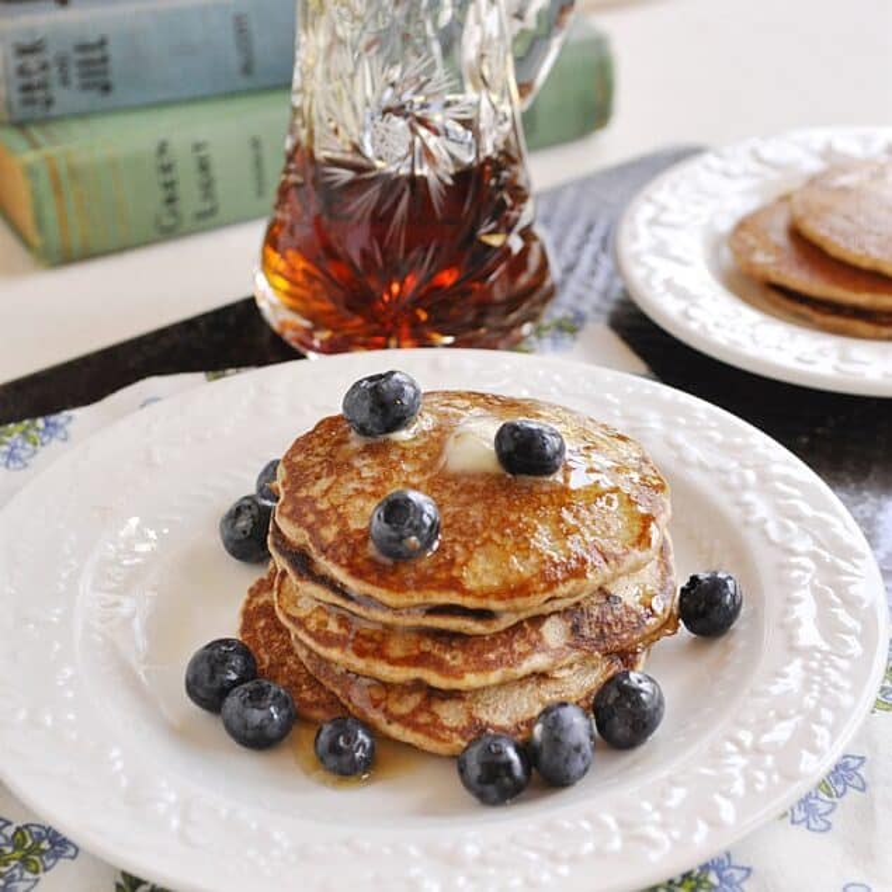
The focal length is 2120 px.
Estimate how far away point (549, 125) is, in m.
0.859
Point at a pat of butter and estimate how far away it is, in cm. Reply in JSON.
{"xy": [474, 447], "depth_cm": 49.8}
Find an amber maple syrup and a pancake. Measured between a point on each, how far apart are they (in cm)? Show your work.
Amber maple syrup: pixel (403, 257), depth: about 62.8 cm
Pancake: pixel (495, 652), depth: about 47.2 cm
Difference across the image: about 10.5 cm
Depth difference = 62.8 - 47.2 = 15.6 cm
Straight-line distance = sqrt(difference across the image^2 + depth difference^2) = sqrt(10.5^2 + 15.6^2) = 18.8 cm
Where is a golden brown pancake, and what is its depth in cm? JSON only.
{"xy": [475, 510], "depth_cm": 48.5}
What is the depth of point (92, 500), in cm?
54.4
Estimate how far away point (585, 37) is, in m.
0.850
